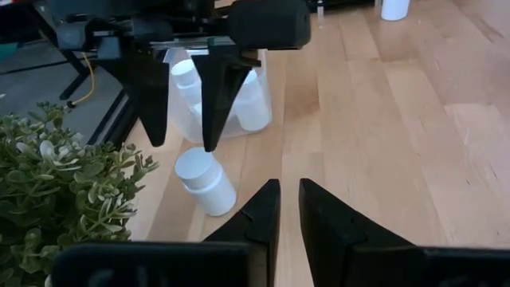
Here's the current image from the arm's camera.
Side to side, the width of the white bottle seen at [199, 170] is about 36mm.
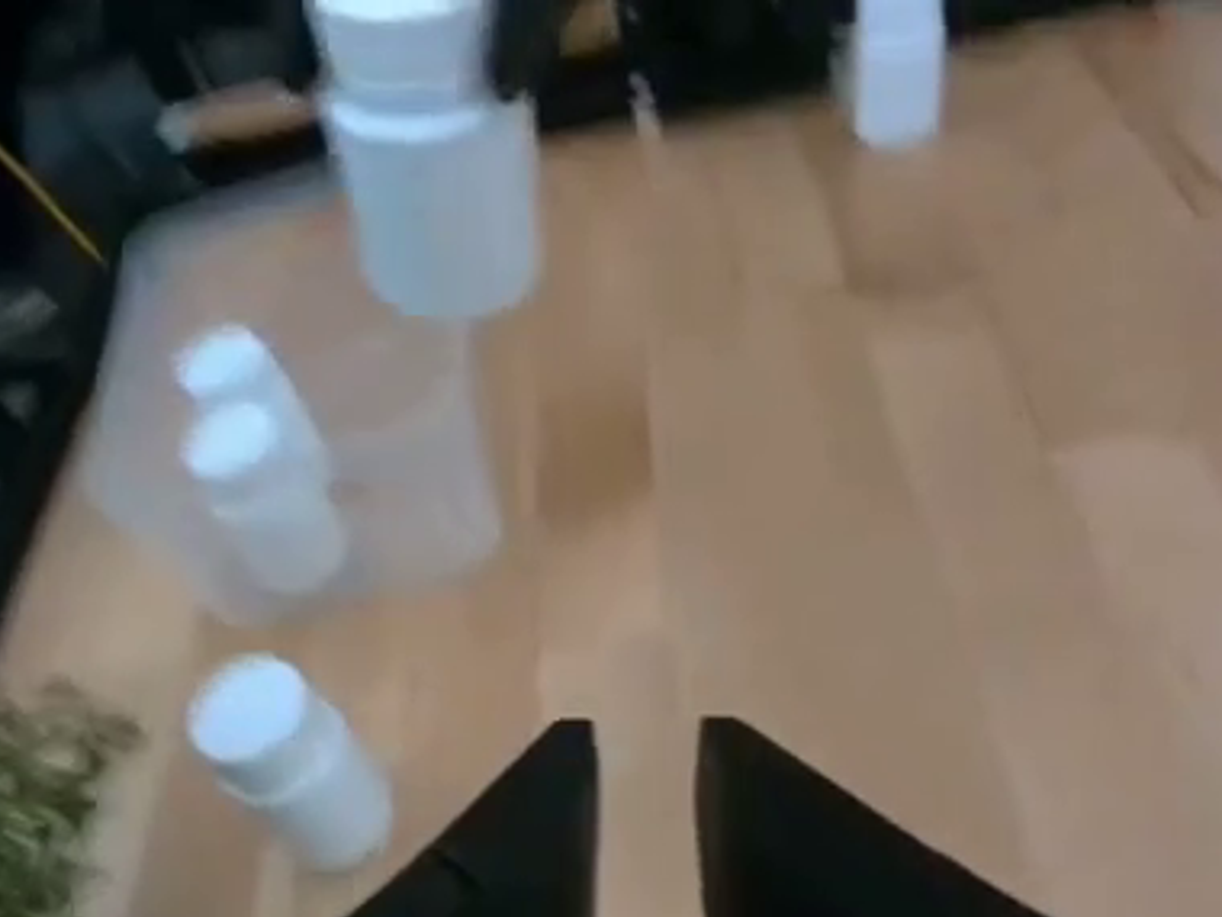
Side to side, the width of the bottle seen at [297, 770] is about 34mm.
